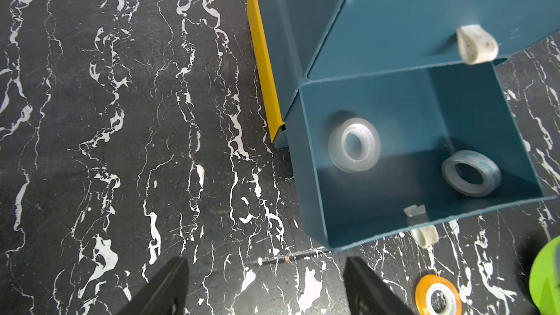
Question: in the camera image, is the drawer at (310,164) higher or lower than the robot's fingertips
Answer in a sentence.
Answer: In the camera image, the drawer at (310,164) appears higher than the robot's fingertips.

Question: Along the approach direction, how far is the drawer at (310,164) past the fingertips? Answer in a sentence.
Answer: Projected onto the approach axis, the distance from the fingertips to the drawer at (310,164) comes to 7.1 cm.

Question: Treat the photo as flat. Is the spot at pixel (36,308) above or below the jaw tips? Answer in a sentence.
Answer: In the photo, the spot at pixel (36,308) is below the jaw tips.

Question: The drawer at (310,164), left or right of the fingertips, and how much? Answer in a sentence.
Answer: The lateral shift required before the jaws line up with the drawer at (310,164) is 3.0 cm right.

